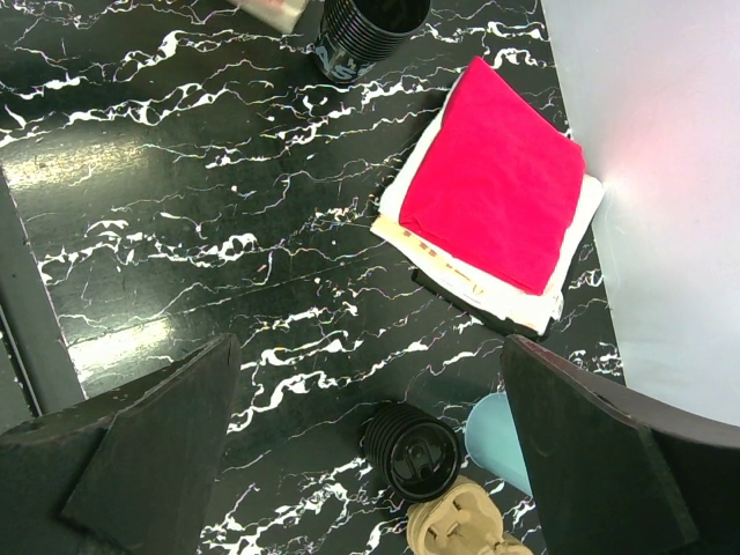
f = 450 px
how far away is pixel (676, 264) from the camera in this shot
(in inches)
23.7

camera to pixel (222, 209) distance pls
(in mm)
487

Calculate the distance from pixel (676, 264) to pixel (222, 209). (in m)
0.584

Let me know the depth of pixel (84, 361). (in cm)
43.6

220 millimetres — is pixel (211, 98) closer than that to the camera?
no

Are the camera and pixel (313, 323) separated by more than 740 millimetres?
no

